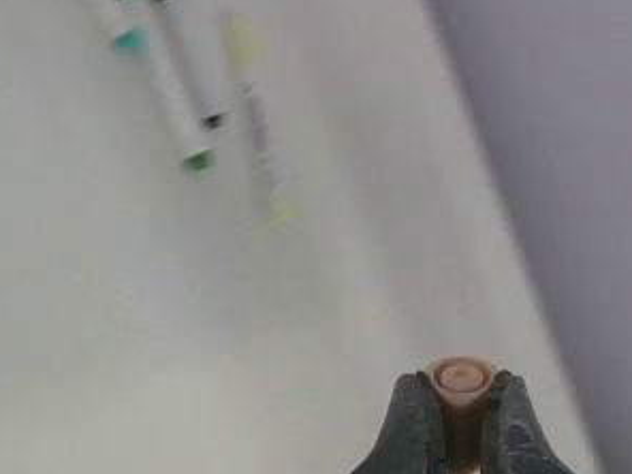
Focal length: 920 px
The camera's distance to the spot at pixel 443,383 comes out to 5 inches.
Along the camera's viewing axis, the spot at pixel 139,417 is 16 inches out.
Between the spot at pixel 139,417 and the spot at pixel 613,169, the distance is 19 inches.
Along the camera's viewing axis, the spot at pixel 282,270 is 20 inches out.
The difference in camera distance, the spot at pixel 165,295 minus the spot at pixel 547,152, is -13 inches.
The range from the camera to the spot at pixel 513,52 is 30 inches.
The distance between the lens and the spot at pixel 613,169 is 29 inches.
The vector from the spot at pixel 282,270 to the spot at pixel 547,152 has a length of 14 inches.
